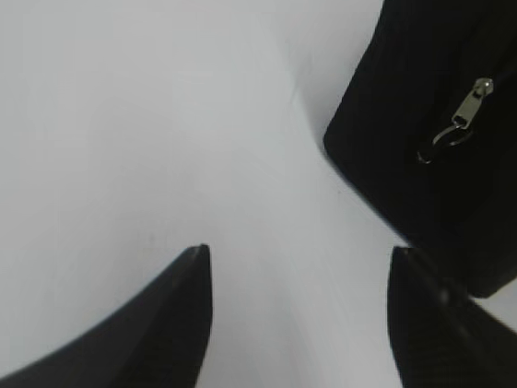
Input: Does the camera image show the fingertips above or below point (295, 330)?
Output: above
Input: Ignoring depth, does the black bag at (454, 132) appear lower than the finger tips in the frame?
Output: no
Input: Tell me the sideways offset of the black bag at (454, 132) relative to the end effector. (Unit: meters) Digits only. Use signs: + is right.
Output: +0.086
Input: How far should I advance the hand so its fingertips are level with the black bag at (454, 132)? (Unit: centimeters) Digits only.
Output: 13.6
